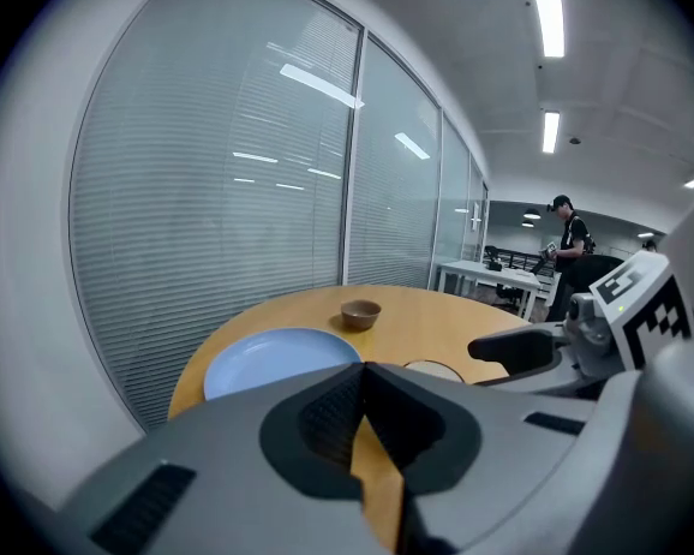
Operator: Distance from camera to the spot at (479, 143): does it exceed 90 cm?
Robot: Yes
Operator: What's the depth of the spot at (522, 353) in this frame? I need it in cm.
Robot: 13.4 cm
Operator: I want to know how far the spot at (311, 165) is from the camera. I need it in cm.
Robot: 69.7 cm
Operator: If you measured from the camera, would the spot at (306, 169) or the spot at (472, 232) be closer?
Robot: The spot at (306, 169)
Operator: Am I right that the spot at (490, 249) is closer to the camera than the spot at (362, 281), or not?
Robot: No
Operator: dist the spot at (362, 281) to the spot at (479, 143)? I need it in cm.
Robot: 337.7 cm
